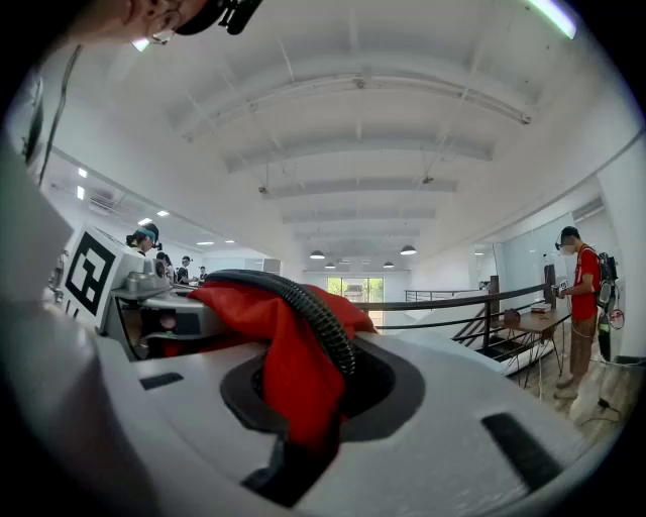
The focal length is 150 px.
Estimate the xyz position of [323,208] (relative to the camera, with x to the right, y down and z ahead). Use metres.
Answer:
(-0.059, -1.579, 5.243)

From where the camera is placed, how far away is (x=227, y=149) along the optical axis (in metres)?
2.553

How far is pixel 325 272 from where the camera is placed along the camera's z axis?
8493mm

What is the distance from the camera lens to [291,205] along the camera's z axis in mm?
5070

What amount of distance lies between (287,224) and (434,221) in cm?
572.8

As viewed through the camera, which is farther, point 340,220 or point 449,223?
point 340,220

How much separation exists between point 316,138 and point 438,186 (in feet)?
11.332

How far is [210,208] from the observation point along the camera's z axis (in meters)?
2.834

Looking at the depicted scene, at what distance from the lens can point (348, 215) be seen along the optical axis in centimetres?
537.4

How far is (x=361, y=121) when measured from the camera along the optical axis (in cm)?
210.9

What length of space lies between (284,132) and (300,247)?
5899 mm

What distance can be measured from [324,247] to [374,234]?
273.4 centimetres

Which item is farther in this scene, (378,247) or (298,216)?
(378,247)

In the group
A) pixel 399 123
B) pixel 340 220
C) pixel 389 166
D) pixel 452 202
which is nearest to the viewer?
pixel 399 123

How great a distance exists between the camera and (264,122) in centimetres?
209.4

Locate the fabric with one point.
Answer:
(294, 364)

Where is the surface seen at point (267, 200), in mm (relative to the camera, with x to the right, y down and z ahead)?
(-1884, -1743, 4704)

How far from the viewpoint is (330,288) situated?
327.30 inches

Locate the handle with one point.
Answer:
(318,314)
